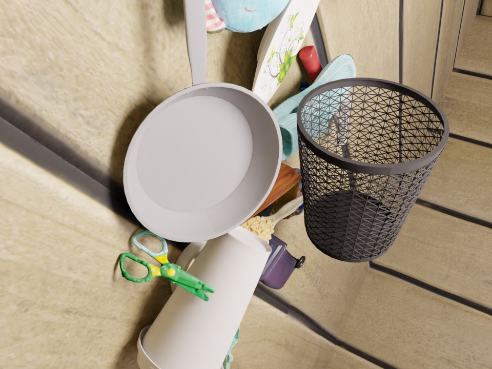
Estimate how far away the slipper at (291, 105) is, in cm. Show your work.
Opposite edges: (354, 64), (281, 159)
True size across the line of sight ≈ 21.2 cm
Size in pixels = √((354 - 281)² + (159 - 64)²) = 120 px
Focal length ≈ 470 px
Depth = focal length · true size / size in pixels = 470 · 21.2 / 120 = 83.0 cm
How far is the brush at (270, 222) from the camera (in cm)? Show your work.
Opposite edges: (301, 195), (262, 239)
True size across the line of sight ≈ 10.8 cm
Size in pixels = √((301 - 262)² + (239 - 195)²) = 59 px
Depth = focal length · true size / size in pixels = 470 · 10.8 / 59 = 86.0 cm
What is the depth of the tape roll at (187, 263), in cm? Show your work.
Opposite edges: (203, 241), (171, 290)
True size across the line of sight ≈ 9.2 cm
Size in pixels = √((203 - 171)² + (290 - 241)²) = 59 px
Depth = focal length · true size / size in pixels = 470 · 9.2 / 59 = 73.3 cm
